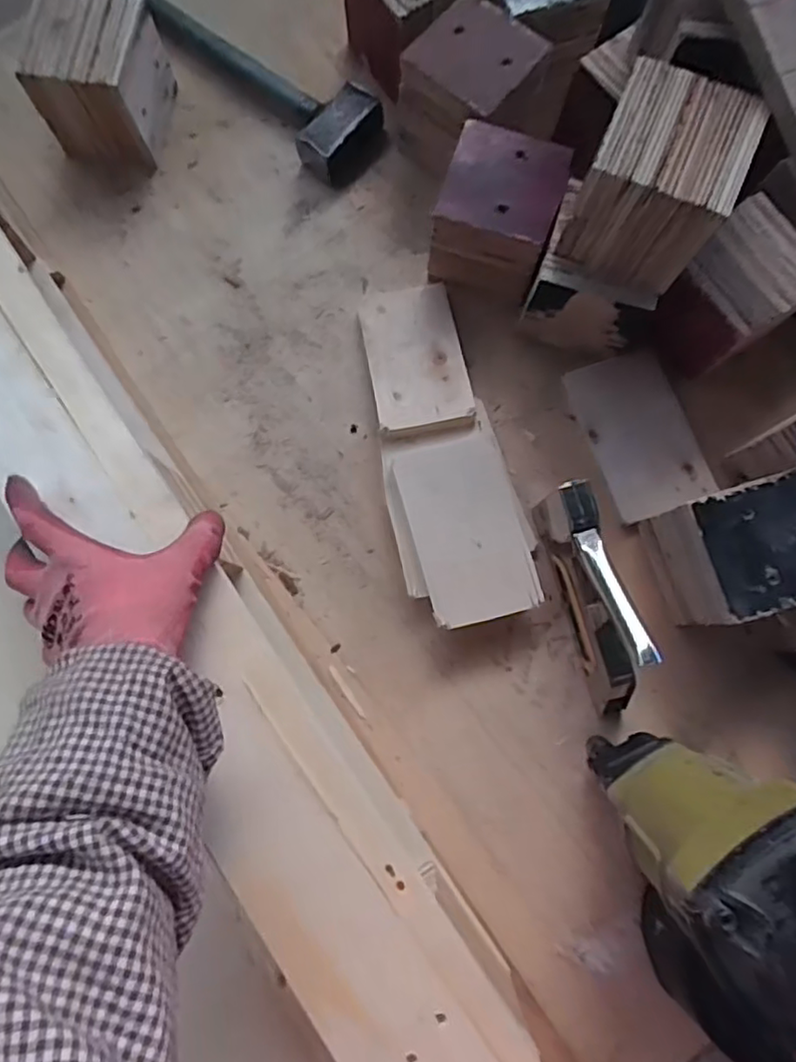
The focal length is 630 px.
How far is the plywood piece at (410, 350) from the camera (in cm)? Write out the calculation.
Edges: (403, 288), (430, 431)
Actual size: about 12.5 cm
Size in the image = sqrt((430 - 403)^2 + (431 - 288)^2) = 146 px
Distance = focal length * actual size / size in the image = 630 * 12.5 / 146 = 53.9 cm
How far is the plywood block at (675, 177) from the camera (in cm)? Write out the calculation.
Edges: (707, 77), (618, 288)
Actual size: about 16.0 cm
Size in the image = sqrt((707 - 618)^2 + (288 - 77)^2) = 229 px
Distance = focal length * actual size / size in the image = 630 * 16.0 / 229 = 44.0 cm
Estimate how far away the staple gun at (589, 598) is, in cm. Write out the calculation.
Edges: (552, 490), (626, 710)
Actual size: about 17.2 cm
Size in the image = sqrt((626 - 552)^2 + (710 - 490)^2) = 232 px
Distance = focal length * actual size / size in the image = 630 * 17.2 / 232 = 46.7 cm
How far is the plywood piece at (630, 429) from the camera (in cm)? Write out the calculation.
Edges: (603, 360), (673, 510)
Actual size: about 14.1 cm
Size in the image = sqrt((673 - 603)^2 + (510 - 360)^2) = 166 px
Distance = focal length * actual size / size in the image = 630 * 14.1 / 166 = 53.5 cm
